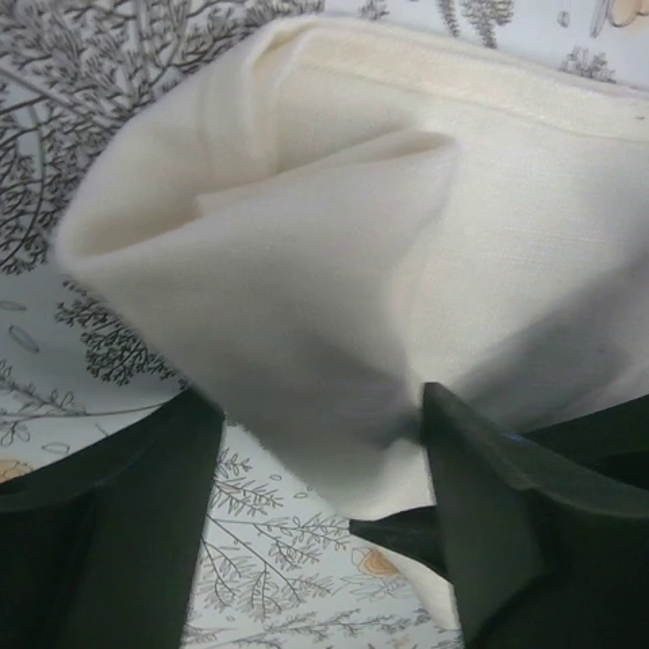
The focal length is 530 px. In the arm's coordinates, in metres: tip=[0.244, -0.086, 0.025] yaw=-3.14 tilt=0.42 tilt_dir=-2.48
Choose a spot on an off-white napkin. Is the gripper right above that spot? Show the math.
Off-white napkin: at (360, 212)
Where the gripper would land: (319, 393)
Gap right in the picture ~ 0.007 m
Gap up in the picture ~ 0.055 m
Picture right, in the arm's axes = (cos(yaw), sin(yaw)) = (cos(-3.14), sin(-3.14)) = (-1.000, -0.002)
Picture up, in the arm's axes = (-sin(yaw), cos(yaw)) = (0.002, -1.000)
Move = gap right * picture right + gap up * picture up = 0.007 * (-1.000, -0.002) + 0.055 * (0.002, -1.000) = (-0.007, -0.055) m
Goal = tip + move = (0.244, -0.086) + (-0.007, -0.055) = (0.237, -0.141) m
Length of the move = sqrt((-0.007)**2 + (-0.055)**2) = 0.055 m
Lined up (within 0.02 m)? 0.055 >= 0.02, so no
